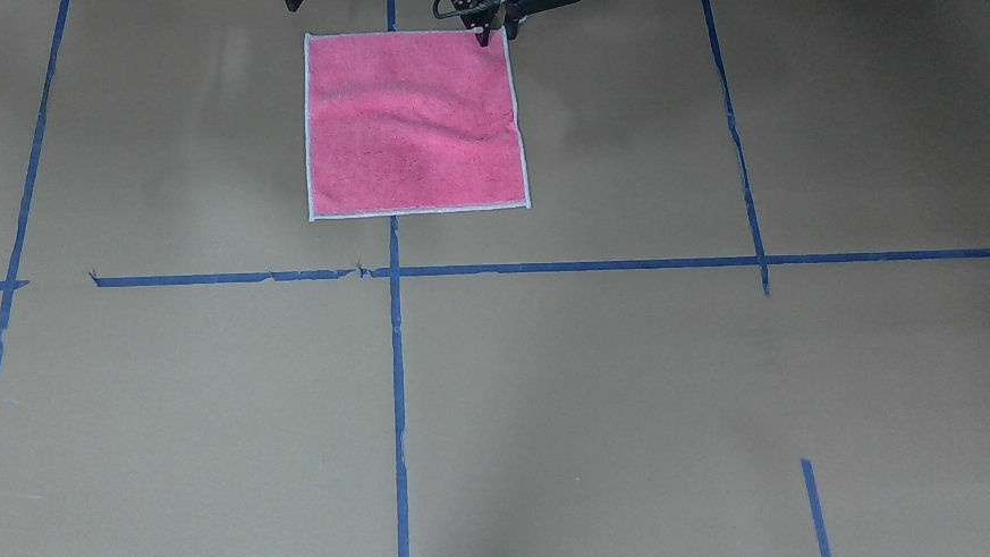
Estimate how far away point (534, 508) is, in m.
0.746
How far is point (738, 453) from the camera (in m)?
0.774
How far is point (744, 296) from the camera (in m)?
0.843
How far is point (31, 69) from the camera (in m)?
0.917
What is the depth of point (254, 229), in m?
0.845
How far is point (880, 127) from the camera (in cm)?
93.1
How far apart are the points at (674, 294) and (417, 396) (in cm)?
29.4
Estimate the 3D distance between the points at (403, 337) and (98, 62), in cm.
48.7
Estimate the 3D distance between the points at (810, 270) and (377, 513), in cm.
52.2
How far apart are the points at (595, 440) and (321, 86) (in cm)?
49.3
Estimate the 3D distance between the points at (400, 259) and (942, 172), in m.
0.643
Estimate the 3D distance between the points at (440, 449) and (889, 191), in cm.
58.7
